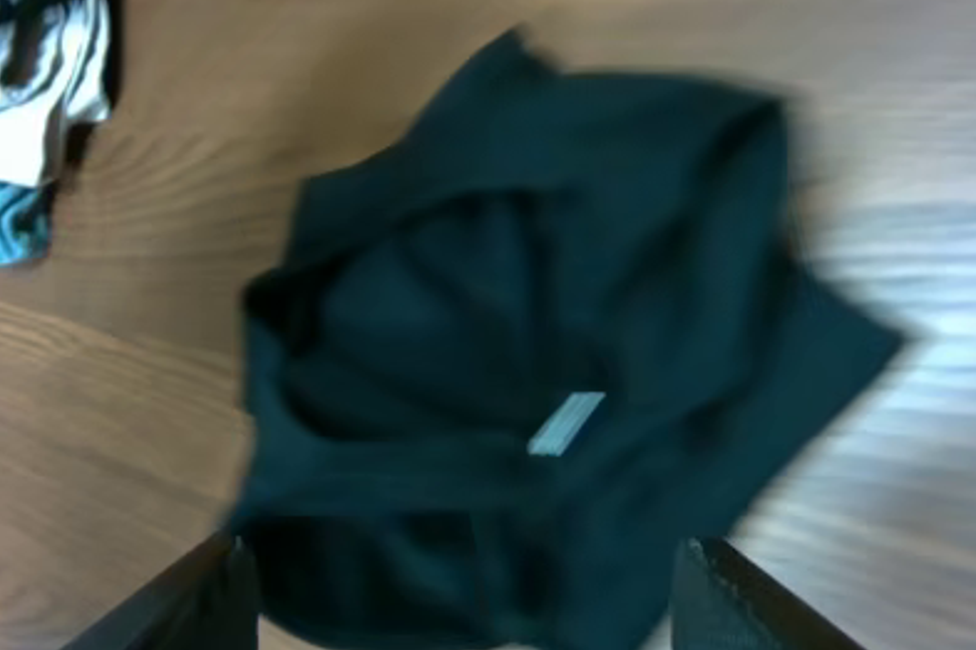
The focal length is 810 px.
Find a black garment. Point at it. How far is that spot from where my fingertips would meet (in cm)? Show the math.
Where the fingertips would meet: at (460, 580), depth ≈ 9.5 cm
Black garment: at (537, 261), depth ≈ 29.4 cm
Forward = object depth − fingertip depth = 29.4 − 9.5 = 19.9 cm
Right of the fingertips ≈ 2.8 cm
Down from the fingertips ≈ -4.3 cm
Distance = √(forward² + right² + down²) = √(19.9² + 2.8² + (-4.3)²) = 20.6 cm
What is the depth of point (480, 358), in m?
0.301
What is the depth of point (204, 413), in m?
0.435
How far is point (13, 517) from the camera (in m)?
0.504
